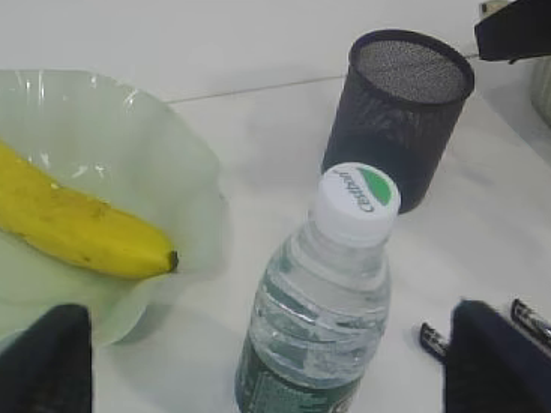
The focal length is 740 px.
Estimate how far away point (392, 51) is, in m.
0.51
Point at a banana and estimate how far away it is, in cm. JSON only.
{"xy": [77, 229], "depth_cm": 42.2}
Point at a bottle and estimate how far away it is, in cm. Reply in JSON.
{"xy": [320, 311], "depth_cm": 30.0}
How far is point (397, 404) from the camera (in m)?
0.42
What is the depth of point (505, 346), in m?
0.10
